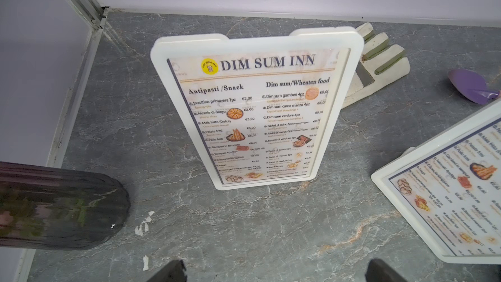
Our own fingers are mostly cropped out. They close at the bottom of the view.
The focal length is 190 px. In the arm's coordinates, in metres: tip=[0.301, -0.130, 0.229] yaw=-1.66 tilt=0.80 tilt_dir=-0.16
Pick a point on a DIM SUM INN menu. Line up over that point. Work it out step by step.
DIM SUM INN menu: at (262, 120)
Going straight down, the gripper lands at: (261, 245)
Gap right in the image ~ -0.005 m
Gap up in the image ~ 0.125 m
Image right, in the arm's axes = (cos(yaw), sin(yaw)) = (cos(-1.66), sin(-1.66)) = (-0.089, -0.996)
Image up, in the arm's axes = (-sin(yaw), cos(yaw)) = (0.996, -0.089)
Move = gap right * image right + gap up * image up = -0.005 * (-0.089, -0.996) + 0.125 * (0.996, -0.089) = (0.125, -0.006) m
New position = tip + move = (0.301, -0.130) + (0.125, -0.006) = (0.426, -0.136) m
Distance to move = sqrt(0.125**2 + (-0.006)**2) = 0.125 m
Already lined up (within 0.02 m)? 0.125 >= 0.02, so no
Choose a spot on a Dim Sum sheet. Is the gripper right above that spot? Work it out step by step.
Dim Sum sheet: at (477, 196)
Going straight down, the gripper lands at: (261, 245)
Gap right in the image ~ 0.264 m
Gap up in the image ~ 0.057 m
Image right, in the arm's axes = (cos(yaw), sin(yaw)) = (cos(-1.66), sin(-1.66)) = (-0.089, -0.996)
Image up, in the arm's axes = (-sin(yaw), cos(yaw)) = (0.996, -0.089)
Move = gap right * image right + gap up * image up = 0.264 * (-0.089, -0.996) + 0.057 * (0.996, -0.089) = (0.033, -0.268) m
New position = tip + move = (0.301, -0.130) + (0.033, -0.268) = (0.334, -0.398) m
Distance to move = sqrt(0.033**2 + (-0.268)**2) = 0.270 m
Lined up (within 0.02 m)? 0.270 >= 0.02, so no
